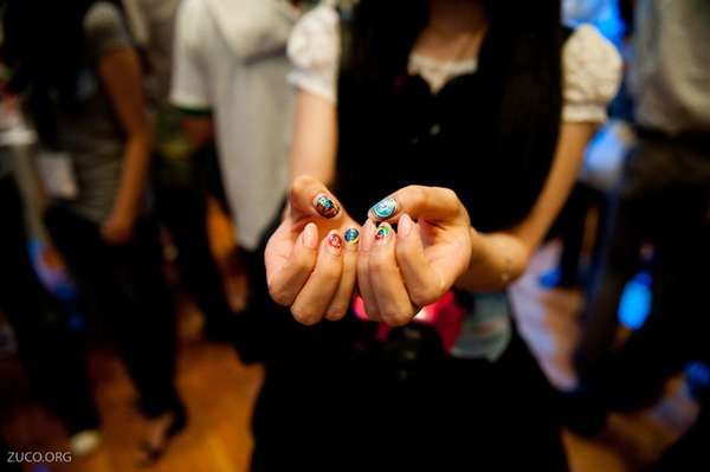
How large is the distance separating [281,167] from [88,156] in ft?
1.56

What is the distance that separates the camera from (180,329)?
1.76 m

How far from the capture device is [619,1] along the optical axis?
1.29m

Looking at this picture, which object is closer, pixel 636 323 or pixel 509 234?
pixel 509 234

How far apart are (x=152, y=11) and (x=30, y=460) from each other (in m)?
1.37

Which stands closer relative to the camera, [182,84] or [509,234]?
[509,234]

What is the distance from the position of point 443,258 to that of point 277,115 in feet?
2.36

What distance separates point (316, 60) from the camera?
0.67 metres

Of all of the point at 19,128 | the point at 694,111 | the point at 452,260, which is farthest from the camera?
the point at 19,128

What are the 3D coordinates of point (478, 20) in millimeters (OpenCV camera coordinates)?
(187, -326, 645)

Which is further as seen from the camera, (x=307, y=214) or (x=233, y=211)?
(x=233, y=211)

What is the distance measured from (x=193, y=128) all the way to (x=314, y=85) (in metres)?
0.62

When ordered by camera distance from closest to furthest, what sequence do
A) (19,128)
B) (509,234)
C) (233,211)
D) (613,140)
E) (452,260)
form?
(452,260) < (509,234) < (233,211) < (613,140) < (19,128)

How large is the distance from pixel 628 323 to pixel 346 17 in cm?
163

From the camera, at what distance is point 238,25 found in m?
0.88

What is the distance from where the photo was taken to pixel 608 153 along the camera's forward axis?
53.2 inches

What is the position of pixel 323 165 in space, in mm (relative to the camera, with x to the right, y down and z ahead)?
(-49, -112, 672)

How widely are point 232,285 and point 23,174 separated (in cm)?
123

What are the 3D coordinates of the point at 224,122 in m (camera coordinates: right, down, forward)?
(-0.32, -0.28, 1.05)

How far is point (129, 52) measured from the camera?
3.19ft

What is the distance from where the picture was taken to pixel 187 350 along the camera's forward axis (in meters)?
1.65

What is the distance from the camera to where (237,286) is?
2018 millimetres

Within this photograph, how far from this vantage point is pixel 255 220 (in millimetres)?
1099
